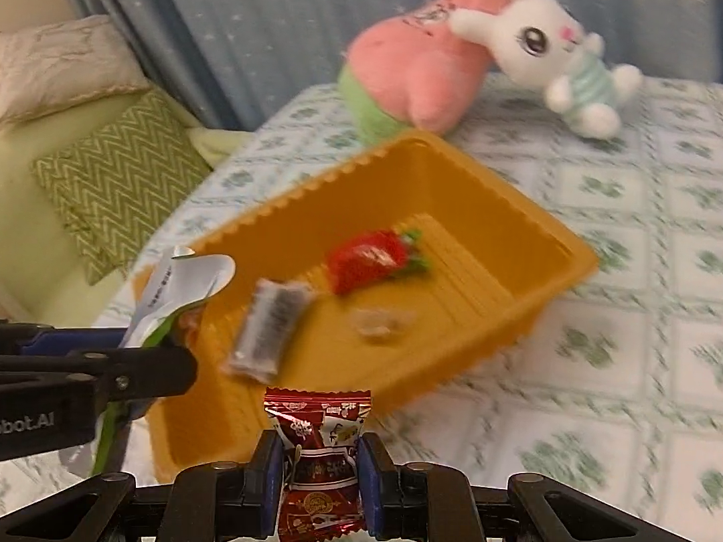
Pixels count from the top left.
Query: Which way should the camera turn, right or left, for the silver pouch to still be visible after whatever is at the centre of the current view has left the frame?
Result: left
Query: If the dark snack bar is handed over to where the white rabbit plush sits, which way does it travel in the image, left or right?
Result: right
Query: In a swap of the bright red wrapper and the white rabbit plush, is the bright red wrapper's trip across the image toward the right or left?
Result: right
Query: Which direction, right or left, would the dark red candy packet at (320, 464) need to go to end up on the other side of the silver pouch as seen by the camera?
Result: left
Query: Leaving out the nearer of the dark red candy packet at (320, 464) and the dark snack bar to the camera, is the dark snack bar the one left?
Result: yes
